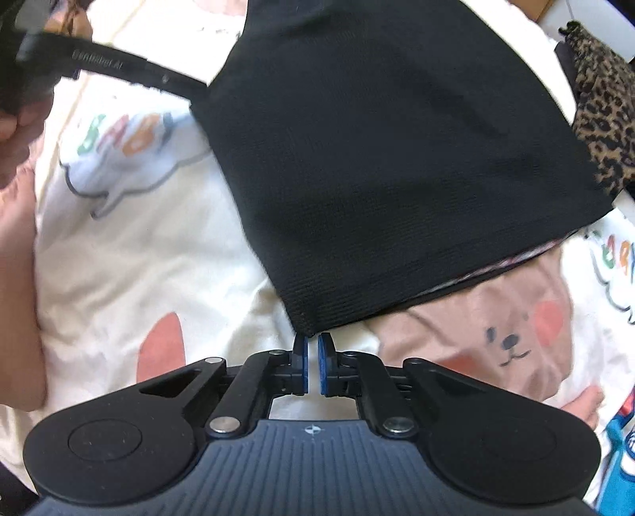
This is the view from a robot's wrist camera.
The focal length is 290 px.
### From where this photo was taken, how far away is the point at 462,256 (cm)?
Somewhere near 18.2 cm.

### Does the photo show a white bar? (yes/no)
no

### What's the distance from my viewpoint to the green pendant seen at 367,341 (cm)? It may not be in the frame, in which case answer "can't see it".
can't see it

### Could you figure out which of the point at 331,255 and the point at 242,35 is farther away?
The point at 242,35 is deeper.

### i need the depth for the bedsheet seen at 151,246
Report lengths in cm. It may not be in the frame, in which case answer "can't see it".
Maybe 18.6 cm.

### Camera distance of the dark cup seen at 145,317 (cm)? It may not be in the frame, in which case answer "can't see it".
can't see it

